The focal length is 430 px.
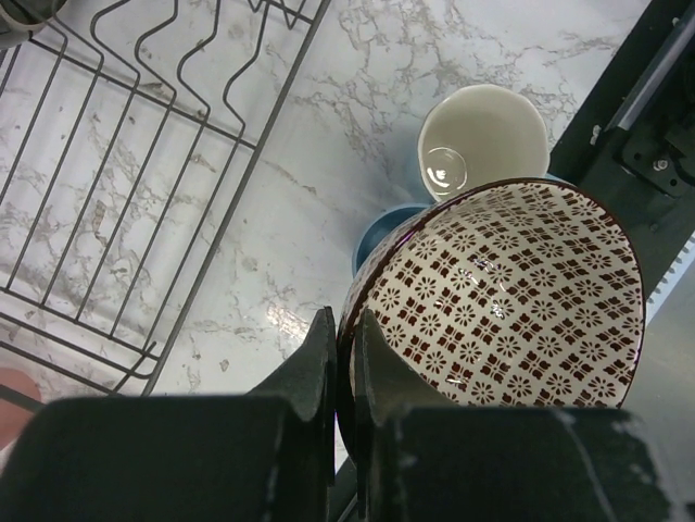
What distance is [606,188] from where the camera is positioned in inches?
14.68

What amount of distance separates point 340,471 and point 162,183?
33.6cm

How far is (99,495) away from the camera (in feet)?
0.099

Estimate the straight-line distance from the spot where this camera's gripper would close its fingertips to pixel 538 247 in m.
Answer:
0.080

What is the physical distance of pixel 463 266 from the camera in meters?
0.180

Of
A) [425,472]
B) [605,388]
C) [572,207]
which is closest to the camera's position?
[425,472]

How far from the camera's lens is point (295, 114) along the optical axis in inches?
14.20

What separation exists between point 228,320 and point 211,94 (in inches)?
7.61

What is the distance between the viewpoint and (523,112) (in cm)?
26.2

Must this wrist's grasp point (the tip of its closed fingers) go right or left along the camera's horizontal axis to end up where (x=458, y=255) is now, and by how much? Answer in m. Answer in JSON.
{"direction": "right", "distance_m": 0.045}

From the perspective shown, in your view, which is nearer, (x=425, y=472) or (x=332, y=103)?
(x=425, y=472)

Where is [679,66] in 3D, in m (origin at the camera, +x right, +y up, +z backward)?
(0.277, 0.166, -0.358)

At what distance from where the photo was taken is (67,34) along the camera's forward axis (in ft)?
1.139

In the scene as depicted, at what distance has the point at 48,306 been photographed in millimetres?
366

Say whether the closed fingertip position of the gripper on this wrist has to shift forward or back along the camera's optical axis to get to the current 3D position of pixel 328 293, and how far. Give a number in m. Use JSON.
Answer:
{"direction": "forward", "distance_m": 0.226}

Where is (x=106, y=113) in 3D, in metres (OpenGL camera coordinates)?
(-0.207, 0.125, -0.354)

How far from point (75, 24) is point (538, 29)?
0.388m

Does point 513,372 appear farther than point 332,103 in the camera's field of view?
No

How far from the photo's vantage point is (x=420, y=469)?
0.031m

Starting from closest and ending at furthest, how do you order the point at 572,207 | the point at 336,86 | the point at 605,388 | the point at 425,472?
the point at 425,472 → the point at 572,207 → the point at 605,388 → the point at 336,86

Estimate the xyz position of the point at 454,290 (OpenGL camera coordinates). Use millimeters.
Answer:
(43, -12, -182)

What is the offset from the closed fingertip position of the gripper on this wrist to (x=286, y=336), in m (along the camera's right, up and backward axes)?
(-0.058, -0.047, -0.228)

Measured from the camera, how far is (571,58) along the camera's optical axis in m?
0.365

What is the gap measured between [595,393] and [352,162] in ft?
0.861

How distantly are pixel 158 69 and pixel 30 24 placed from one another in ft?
0.284

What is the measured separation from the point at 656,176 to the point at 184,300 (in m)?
0.425

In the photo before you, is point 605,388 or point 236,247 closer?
point 605,388
